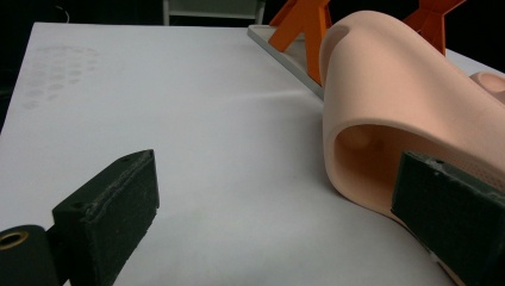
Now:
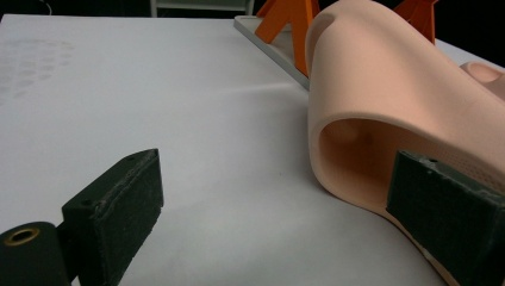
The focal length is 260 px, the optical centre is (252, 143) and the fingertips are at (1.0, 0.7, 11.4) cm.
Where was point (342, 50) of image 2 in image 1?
[356, 60]
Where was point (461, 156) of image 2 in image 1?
[471, 161]
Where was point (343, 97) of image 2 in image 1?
[357, 104]
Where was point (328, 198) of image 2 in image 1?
[341, 201]
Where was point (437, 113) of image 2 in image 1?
[448, 120]
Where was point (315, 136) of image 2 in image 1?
[330, 141]
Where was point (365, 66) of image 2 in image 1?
[378, 75]
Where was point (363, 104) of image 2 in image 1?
[377, 111]
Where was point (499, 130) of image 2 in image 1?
out of view
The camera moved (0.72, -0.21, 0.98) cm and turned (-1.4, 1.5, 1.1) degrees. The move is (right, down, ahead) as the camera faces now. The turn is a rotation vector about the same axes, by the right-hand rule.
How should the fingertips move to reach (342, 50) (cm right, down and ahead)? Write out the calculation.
Same point in image 1: (356, 60)
Lens distortion: small
Corrected for the turn = (356, 60) rotated by (1.4, -1.5, -1.1) degrees = (347, 52)
Disparity in x = 347 - 342 = 5 px, too small to triangulate
Depth by eye ≈ 16.8 cm
Right of the camera = (x - centre x) * depth / focal length = (342 - 252) * 16.8 / 260 = 5.8 cm
Down from the camera = (y - centre y) * depth / focal length = (50 - 143) * 16.8 / 260 = -6.0 cm
Offset = (right, down, depth) - fingertips = (5.8, -6.0, 16.8) - (1.0, 0.7, 11.4) = (4.8, -6.7, 5.4) cm
Between the fingers? no
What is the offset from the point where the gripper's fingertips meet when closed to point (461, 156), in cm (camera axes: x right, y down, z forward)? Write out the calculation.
Same point in image 1: (471, 161)
Lens distortion: small
Corrected for the turn = (471, 161) rotated by (1.4, -1.5, -1.1) degrees = (460, 150)
Disparity in y = 150 - 156 = -6 px, too small to triangulate
Depth by eye ≈ 11.5 cm
Right of the camera ≈ 9.4 cm
Down from the camera ≈ 0.6 cm
Offset = (right, down, depth) - fingertips = (9.4, 0.6, 11.5) - (1.0, 0.7, 11.4) = (8.4, -0.1, 0.1) cm
Between the fingers? no
